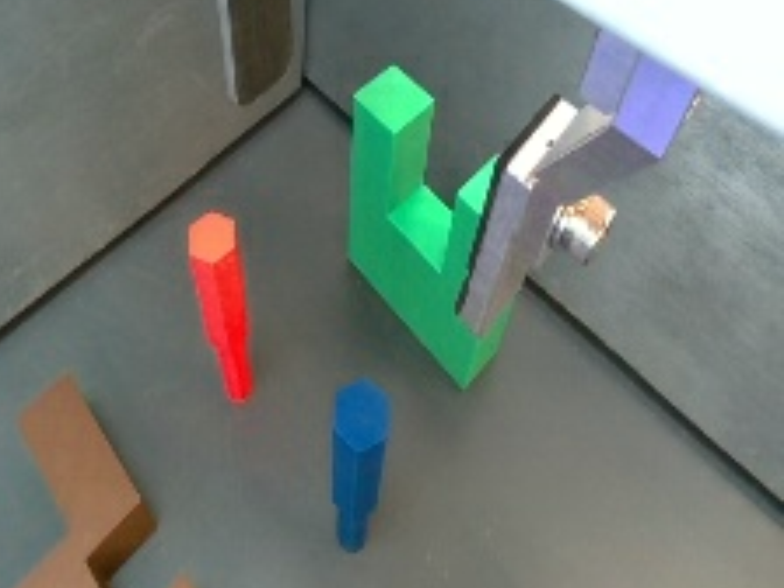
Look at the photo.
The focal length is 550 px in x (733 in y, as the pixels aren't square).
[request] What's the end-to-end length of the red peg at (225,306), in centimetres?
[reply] around 9.8 cm
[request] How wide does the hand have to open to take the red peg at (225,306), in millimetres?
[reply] around 21 mm
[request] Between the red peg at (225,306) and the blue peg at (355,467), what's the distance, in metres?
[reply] around 0.087 m
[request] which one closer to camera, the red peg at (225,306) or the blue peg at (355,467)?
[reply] the blue peg
